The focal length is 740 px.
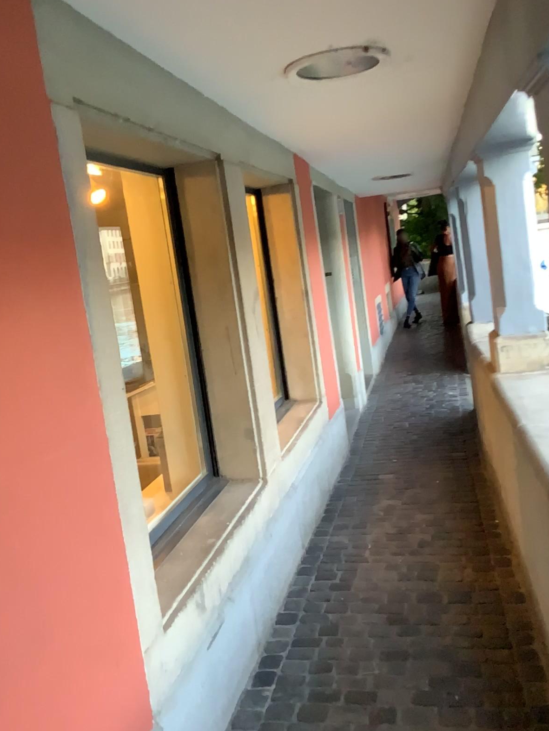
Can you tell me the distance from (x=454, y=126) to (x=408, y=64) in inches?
55.1

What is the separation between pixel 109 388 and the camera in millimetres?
1849

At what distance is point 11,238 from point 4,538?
0.58 meters

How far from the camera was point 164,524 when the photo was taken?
8.87ft

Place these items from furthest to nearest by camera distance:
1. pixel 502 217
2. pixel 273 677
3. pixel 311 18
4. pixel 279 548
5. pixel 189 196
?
1. pixel 502 217
2. pixel 279 548
3. pixel 189 196
4. pixel 273 677
5. pixel 311 18

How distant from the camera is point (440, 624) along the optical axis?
2796 millimetres

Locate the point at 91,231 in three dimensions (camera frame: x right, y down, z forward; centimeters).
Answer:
(-45, -33, 181)

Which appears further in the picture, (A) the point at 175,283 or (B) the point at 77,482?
(A) the point at 175,283

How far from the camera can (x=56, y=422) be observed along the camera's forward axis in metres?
1.59

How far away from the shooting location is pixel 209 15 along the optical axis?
197cm

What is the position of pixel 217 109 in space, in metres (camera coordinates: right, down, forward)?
(-0.24, -1.08, 3.08)

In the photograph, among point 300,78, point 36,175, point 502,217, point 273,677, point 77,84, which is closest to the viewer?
point 36,175

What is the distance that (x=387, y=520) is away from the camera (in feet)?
12.8

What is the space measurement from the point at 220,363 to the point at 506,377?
1.36 m

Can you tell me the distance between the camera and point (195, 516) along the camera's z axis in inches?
110

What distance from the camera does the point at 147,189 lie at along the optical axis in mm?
3156

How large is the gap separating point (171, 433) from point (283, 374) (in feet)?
5.17

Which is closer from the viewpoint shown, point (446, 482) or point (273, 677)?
point (273, 677)

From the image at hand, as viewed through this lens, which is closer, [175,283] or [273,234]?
[175,283]

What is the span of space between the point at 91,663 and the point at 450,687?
129 cm

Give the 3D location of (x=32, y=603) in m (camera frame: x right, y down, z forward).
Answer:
(-0.46, 0.46, 1.43)

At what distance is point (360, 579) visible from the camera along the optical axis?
325 centimetres

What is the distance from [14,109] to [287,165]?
3052mm
